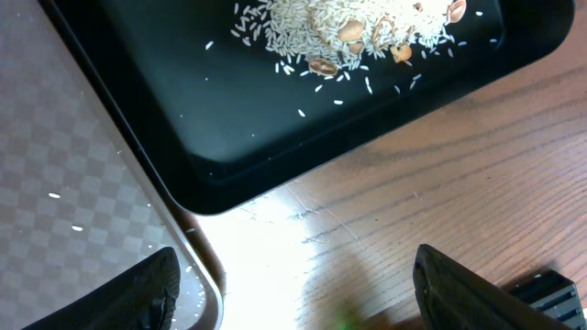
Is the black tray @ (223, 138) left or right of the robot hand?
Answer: I'd say left.
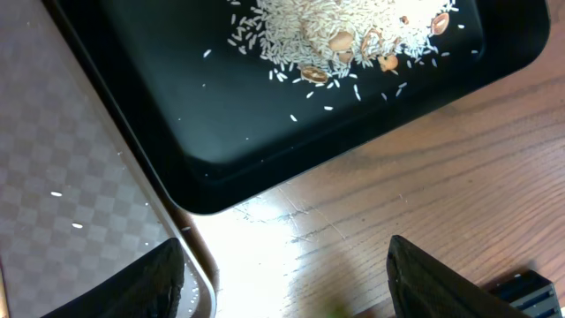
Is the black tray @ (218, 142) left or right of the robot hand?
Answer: I'd say left.
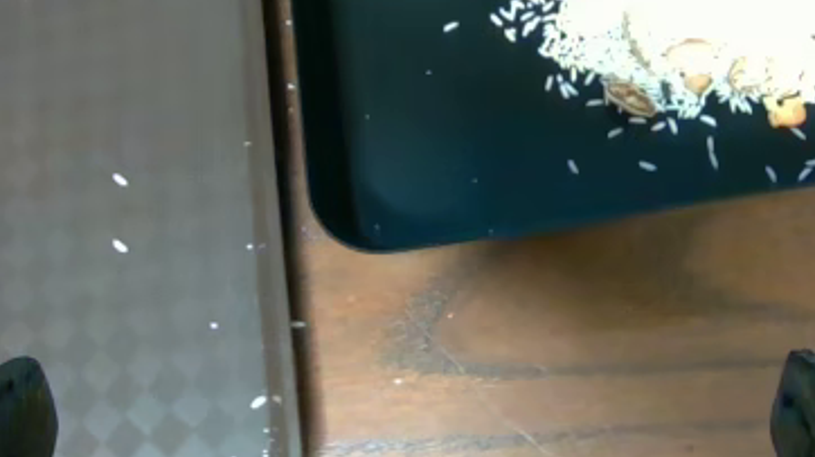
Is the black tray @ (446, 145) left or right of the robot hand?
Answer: I'd say right.
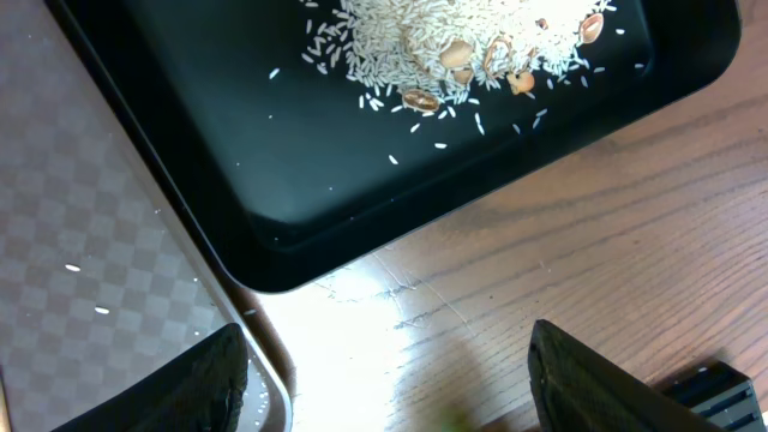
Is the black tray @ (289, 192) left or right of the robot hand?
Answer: I'd say left.
